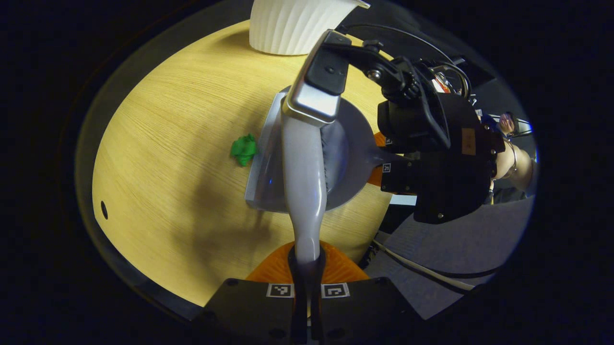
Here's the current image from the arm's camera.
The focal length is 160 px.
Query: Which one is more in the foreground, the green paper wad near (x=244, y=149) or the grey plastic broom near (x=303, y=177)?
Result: grey plastic broom
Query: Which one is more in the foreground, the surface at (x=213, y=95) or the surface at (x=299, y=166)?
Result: surface at (x=299, y=166)
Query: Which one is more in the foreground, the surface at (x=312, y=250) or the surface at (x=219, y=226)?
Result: surface at (x=312, y=250)
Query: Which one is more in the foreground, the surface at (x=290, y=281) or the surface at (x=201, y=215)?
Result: surface at (x=290, y=281)
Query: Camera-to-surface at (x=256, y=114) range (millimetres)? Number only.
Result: 210
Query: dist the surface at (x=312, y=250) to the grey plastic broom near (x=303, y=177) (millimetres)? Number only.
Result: 66
